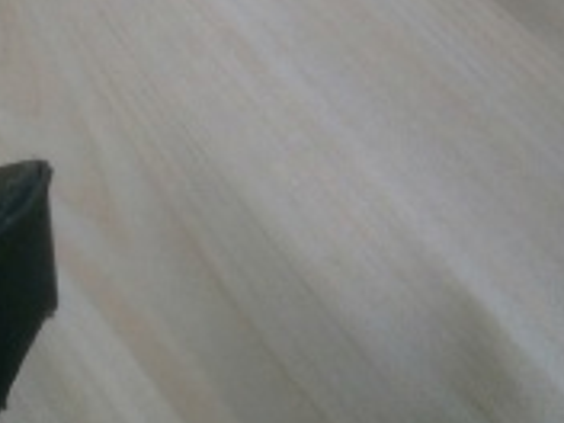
Give me the range from the camera to pixel [334, 165]. Report lengths in millimeters. Return JSON.
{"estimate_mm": 142}
How far back from the lens is pixel [181, 91]? Report lengths in millimeters. Return JSON.
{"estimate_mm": 147}
Can you measure pixel [257, 4] to pixel [363, 56]? Report lengths in millimeters. Return JSON.
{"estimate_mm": 27}
How far from pixel [411, 386] is pixel [62, 219]? Report lengths in millimeters. Return JSON.
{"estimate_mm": 74}
